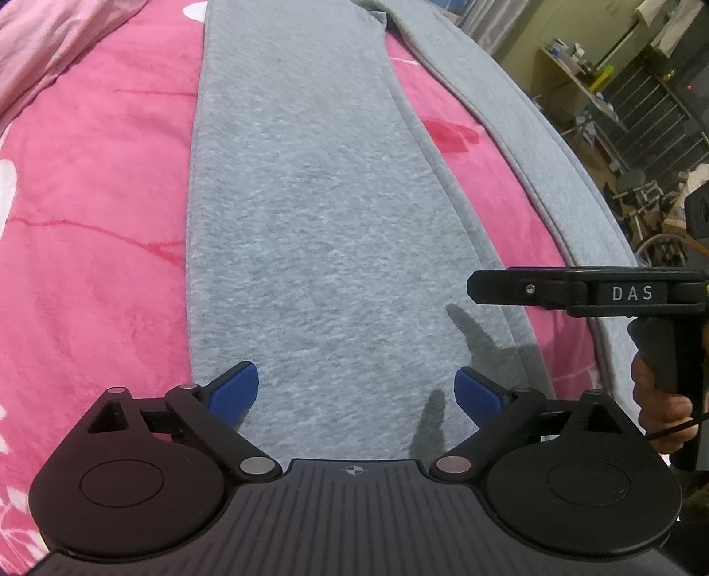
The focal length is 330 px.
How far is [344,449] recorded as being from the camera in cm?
14.1

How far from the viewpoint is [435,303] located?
0.191m

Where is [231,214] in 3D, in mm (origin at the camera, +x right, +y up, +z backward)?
(-66, 44, -164)

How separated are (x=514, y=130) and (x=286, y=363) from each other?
37.3 centimetres

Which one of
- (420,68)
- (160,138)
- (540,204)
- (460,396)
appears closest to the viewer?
(460,396)

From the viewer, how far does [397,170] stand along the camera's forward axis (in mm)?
227

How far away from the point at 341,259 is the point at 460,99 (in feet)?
0.943

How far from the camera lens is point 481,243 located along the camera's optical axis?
224 mm

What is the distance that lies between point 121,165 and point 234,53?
15.3 cm

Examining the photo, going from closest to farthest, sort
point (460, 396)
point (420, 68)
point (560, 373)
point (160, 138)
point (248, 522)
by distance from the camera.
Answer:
point (248, 522) < point (460, 396) < point (160, 138) < point (560, 373) < point (420, 68)

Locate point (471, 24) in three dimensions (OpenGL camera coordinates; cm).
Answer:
(58.7, 142.1, -123.2)

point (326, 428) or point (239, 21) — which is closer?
point (326, 428)

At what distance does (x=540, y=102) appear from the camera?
69.01 inches

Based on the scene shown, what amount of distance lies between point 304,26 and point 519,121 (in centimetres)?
29.2

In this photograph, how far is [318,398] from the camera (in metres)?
0.147

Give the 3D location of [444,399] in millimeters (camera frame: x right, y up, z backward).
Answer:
(45, -54, -168)

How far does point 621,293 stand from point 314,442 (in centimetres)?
16.0

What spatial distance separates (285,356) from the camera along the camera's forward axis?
0.488 ft

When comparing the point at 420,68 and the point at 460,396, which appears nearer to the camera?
the point at 460,396

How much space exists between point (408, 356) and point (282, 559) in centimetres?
13.7

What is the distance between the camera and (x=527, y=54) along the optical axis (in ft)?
4.571

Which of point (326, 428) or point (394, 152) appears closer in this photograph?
point (326, 428)

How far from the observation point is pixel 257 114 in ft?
0.659
